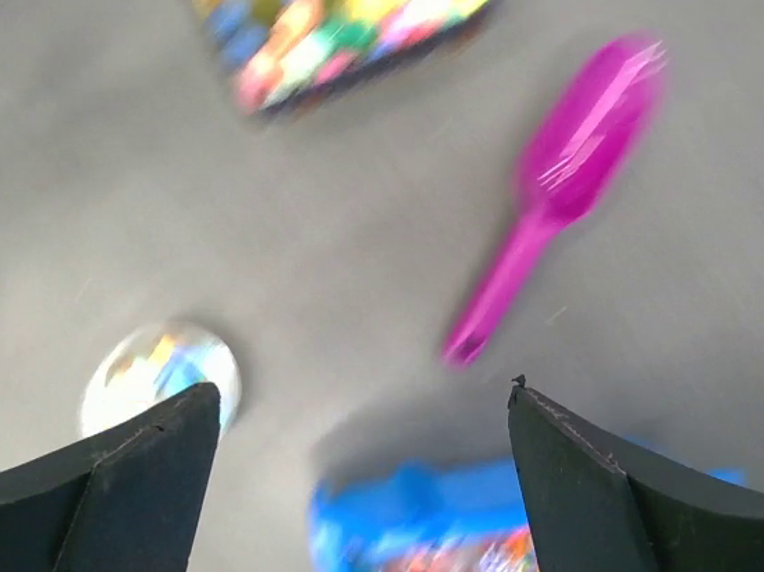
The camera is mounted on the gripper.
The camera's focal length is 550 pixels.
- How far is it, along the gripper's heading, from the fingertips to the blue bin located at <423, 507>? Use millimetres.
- ~45 millimetres
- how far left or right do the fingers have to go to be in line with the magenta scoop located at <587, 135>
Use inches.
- right 5.4 inches
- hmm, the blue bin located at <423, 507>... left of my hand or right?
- right
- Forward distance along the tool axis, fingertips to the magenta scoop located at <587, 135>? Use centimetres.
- ~23.2 centimetres
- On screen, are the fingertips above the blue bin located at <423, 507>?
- yes
